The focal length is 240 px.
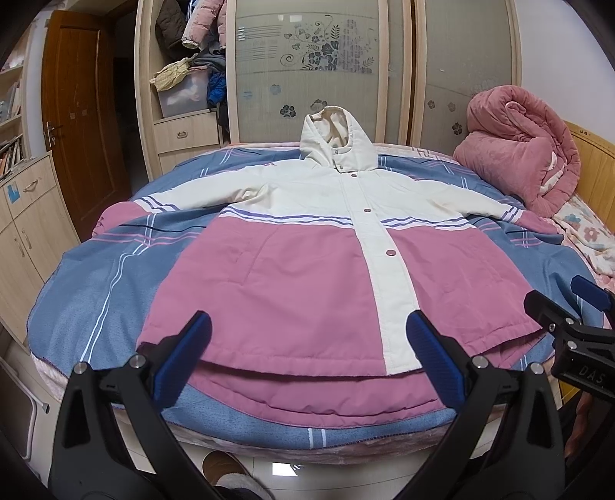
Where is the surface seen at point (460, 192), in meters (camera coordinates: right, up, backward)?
(0.410, 0.138, -0.528)

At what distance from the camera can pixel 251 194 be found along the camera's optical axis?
1.500ft

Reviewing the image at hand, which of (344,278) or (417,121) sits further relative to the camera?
(417,121)

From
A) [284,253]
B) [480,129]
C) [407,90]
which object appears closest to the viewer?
[284,253]

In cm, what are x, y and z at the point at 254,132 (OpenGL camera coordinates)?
(-28.0, 58.4, -111.1)

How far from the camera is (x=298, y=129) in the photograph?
3.656 feet

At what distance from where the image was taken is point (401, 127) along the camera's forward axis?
44.17 inches

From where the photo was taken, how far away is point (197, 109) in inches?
41.97

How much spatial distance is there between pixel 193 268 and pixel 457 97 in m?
1.50

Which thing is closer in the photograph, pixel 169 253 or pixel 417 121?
pixel 169 253

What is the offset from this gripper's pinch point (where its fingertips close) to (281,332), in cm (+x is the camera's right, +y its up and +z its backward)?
(-2.6, -5.1, -8.7)

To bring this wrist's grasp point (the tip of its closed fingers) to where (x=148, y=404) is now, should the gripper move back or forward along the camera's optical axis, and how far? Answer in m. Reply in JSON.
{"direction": "back", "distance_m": 0.086}

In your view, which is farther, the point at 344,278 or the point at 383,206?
the point at 383,206

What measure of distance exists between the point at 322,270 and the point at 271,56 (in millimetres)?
1134

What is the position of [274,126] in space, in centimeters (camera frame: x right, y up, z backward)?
(-17.1, 60.4, -109.9)

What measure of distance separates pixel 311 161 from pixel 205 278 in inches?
19.86

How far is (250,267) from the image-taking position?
0.937 feet

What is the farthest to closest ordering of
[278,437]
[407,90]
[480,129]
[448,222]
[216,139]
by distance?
[216,139] > [407,90] > [480,129] > [448,222] > [278,437]

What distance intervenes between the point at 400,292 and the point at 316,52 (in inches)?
45.91

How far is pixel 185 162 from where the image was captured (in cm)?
84.6

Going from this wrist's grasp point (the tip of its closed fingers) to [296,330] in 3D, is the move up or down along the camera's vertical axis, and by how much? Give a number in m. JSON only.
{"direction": "down", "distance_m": 0.050}

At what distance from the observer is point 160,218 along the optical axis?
1.304ft

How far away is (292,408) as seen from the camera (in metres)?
0.18

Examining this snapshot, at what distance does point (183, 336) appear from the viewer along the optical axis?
0.272 feet

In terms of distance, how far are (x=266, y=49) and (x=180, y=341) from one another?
1.27m

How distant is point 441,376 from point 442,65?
57.83 inches

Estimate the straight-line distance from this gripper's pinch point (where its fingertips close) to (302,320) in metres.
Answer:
0.11
